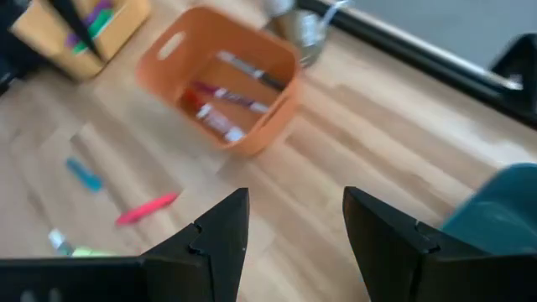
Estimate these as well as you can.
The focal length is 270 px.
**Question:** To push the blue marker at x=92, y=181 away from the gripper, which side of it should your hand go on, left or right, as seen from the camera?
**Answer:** right

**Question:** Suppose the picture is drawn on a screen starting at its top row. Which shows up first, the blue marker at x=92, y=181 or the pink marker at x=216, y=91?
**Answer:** the pink marker

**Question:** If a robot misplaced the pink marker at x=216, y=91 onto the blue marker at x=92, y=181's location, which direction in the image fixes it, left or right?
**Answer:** right

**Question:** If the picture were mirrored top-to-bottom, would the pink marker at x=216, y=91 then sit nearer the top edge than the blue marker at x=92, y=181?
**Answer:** no

